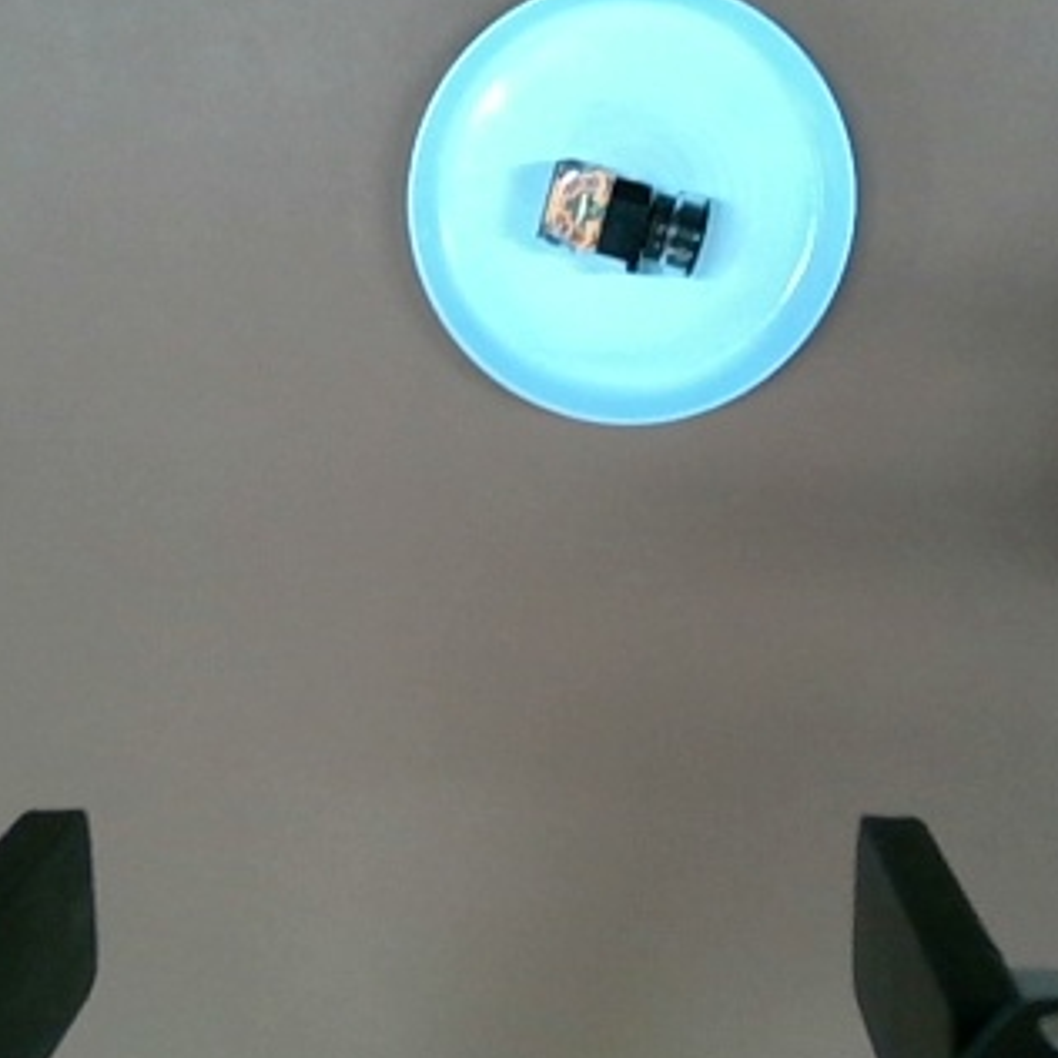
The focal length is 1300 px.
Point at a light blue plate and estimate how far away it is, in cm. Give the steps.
Location: (654, 78)
Opposite edges: (410, 199), (855, 199)
Apparent size = 855 − 410 = 445 px
Real size ≈ 18.6 cm
Distance from the camera = focal length × real size / apparent size = 1300 × 18.6 / 445 = 54.3 cm
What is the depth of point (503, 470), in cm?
58.5
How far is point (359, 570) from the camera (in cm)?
59.6
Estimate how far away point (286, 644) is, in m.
0.604
